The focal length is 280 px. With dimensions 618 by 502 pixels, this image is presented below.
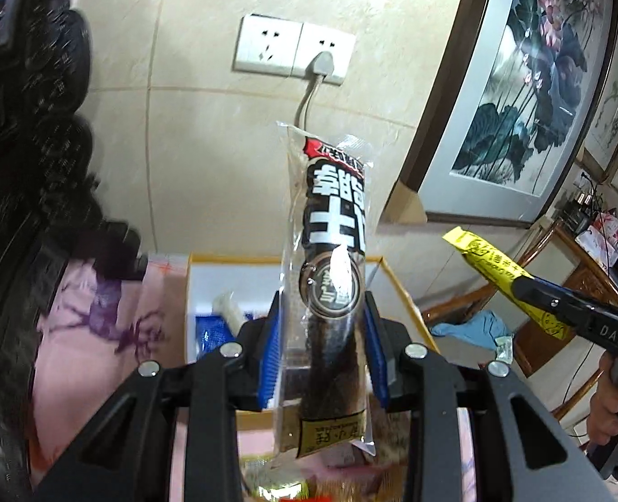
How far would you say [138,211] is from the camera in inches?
17.59

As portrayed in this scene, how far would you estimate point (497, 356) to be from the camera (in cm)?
77.7

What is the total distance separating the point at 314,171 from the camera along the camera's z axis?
0.392ft

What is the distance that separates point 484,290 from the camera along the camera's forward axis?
0.788 metres

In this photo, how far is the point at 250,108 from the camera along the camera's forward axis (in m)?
0.379

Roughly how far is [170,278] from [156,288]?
1.41 inches

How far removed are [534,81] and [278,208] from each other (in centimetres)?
65.6

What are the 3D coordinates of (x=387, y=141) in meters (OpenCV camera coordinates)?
(0.145, -0.201, 0.471)

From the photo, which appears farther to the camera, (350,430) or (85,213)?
(85,213)

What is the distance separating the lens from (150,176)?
1.344 ft

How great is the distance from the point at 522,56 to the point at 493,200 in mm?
385

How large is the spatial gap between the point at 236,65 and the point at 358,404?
1.360ft

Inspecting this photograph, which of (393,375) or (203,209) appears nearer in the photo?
(393,375)

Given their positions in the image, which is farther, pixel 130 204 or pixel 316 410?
pixel 130 204

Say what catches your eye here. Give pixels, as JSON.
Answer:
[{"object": "long clear packet", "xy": [330, 297]}]

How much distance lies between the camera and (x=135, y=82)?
0.977ft

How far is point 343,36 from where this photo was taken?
322 millimetres

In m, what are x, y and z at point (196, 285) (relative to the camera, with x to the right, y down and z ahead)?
(-0.175, 0.056, 0.409)
